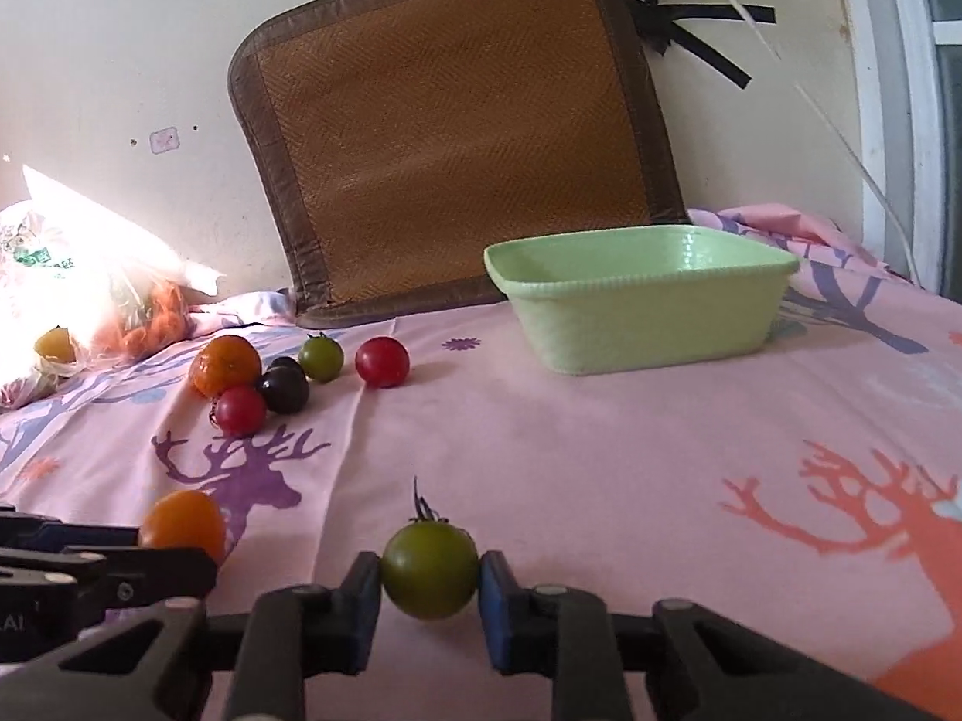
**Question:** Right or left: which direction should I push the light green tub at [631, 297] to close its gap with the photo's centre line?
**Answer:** left

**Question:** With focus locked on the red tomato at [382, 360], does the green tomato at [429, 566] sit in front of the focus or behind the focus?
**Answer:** in front of the focus

